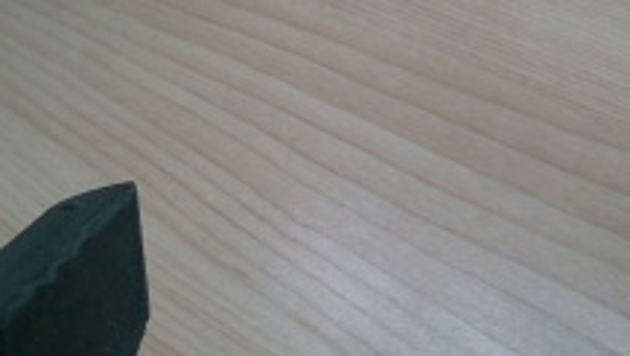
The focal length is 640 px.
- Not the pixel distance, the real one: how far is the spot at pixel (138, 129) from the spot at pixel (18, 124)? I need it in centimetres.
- approx. 4.5 cm
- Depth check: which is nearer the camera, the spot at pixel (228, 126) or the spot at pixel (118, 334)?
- the spot at pixel (118, 334)
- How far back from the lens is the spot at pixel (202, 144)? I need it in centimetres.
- approx. 18.1 cm
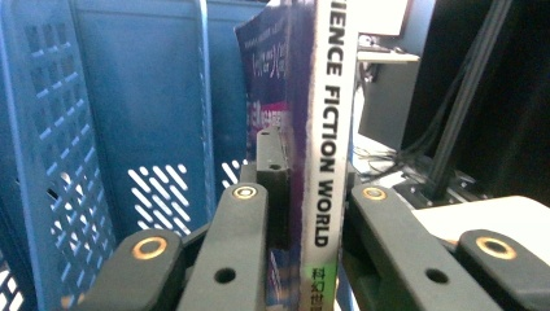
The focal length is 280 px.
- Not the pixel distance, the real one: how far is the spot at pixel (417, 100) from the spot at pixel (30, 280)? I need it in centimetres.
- approx. 168.1 cm
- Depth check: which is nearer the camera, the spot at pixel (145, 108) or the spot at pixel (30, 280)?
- the spot at pixel (145, 108)
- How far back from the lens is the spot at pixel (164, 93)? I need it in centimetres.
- approx. 22.4 cm
